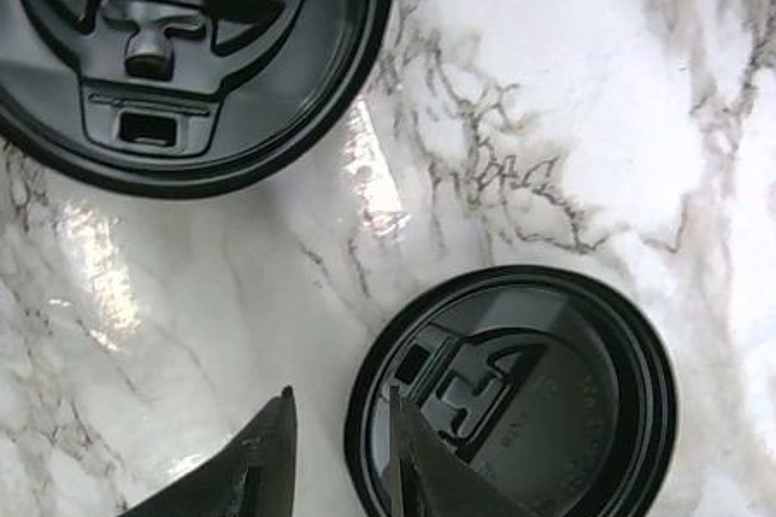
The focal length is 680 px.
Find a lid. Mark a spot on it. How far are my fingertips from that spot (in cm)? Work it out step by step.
Where the fingertips would meet: at (340, 413), depth ≈ 14.9 cm
Lid: at (538, 373), depth ≈ 19.8 cm
Ahead = object depth − fingertip depth = 19.8 − 14.9 = 4.9 cm
Right of the fingertips ≈ 5.6 cm
Down from the fingertips ≈ -0.5 cm
Distance = √(ahead² + right² + down²) = √(4.9² + 5.6² + (-0.5)²) = 7.5 cm
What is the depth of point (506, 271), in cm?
19.9
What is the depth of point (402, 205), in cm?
20.0
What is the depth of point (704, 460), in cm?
21.6
